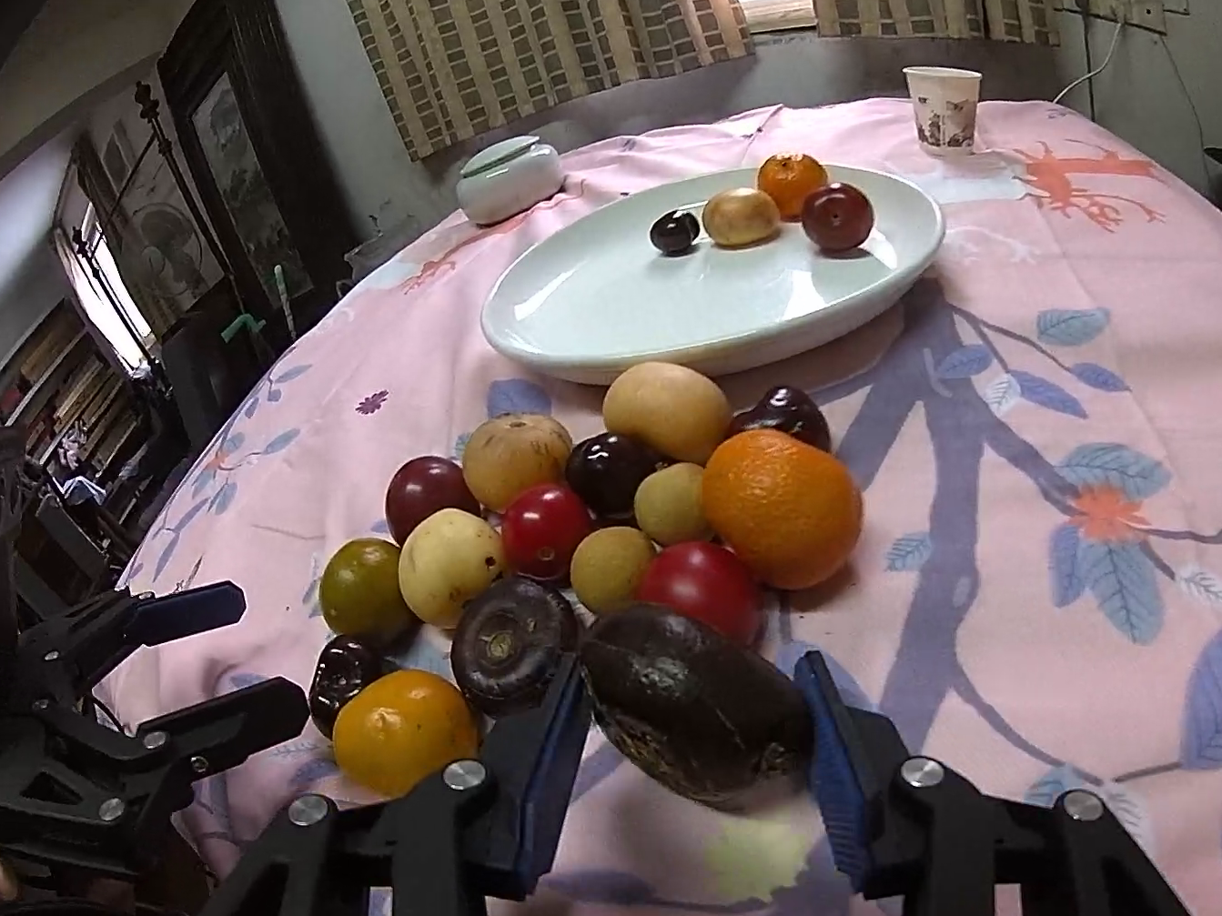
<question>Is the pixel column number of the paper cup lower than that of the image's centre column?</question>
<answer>no</answer>
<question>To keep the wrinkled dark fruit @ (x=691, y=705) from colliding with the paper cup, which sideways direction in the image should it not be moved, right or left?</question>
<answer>right</answer>
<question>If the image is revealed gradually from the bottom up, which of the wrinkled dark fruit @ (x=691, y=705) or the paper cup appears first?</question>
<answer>the wrinkled dark fruit</answer>
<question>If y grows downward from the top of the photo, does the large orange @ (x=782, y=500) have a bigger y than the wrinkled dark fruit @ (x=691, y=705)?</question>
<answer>no</answer>
